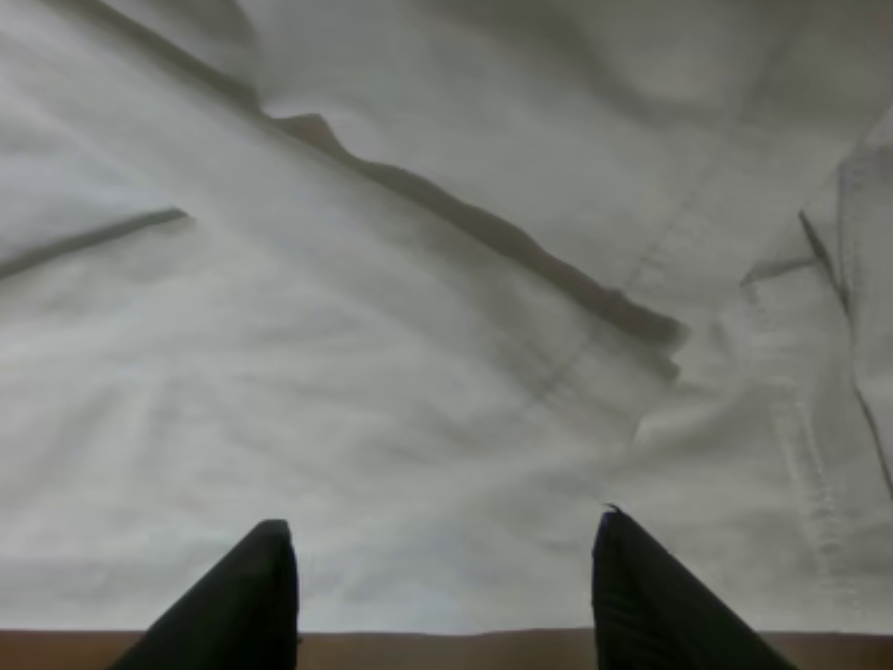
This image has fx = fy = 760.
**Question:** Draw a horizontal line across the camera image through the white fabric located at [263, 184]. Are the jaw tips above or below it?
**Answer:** Below.

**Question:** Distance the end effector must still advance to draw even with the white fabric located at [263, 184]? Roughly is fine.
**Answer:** 10cm.

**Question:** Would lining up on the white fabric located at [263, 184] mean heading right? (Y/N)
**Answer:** N.

